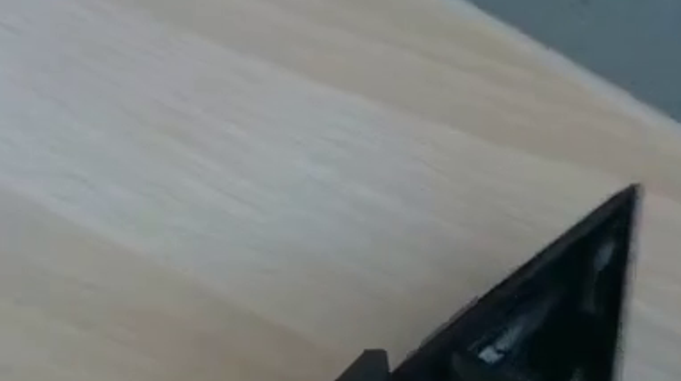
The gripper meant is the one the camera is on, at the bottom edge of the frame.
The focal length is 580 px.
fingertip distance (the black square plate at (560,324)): 1.2 in
